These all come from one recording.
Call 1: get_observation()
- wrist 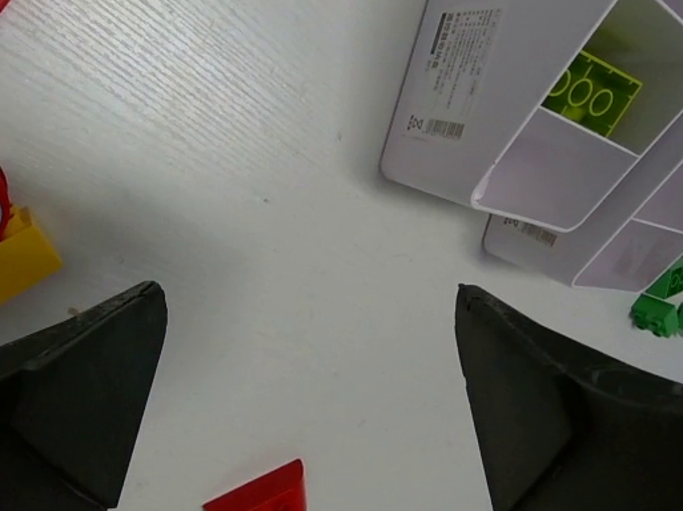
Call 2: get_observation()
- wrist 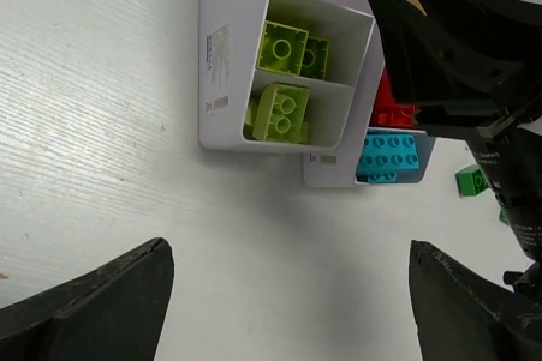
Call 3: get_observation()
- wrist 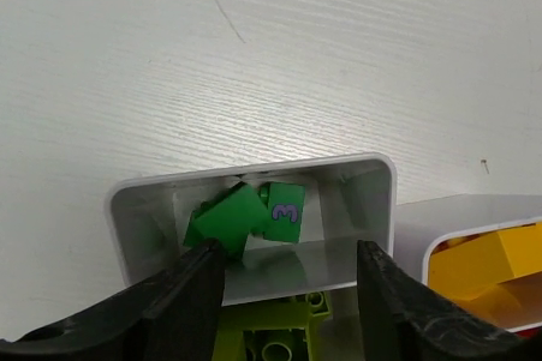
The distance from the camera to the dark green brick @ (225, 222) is 22.6 cm.
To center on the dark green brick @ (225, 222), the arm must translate left.
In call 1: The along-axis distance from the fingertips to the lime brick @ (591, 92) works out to 12.6 cm.
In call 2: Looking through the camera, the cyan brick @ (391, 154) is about 41.1 cm away.
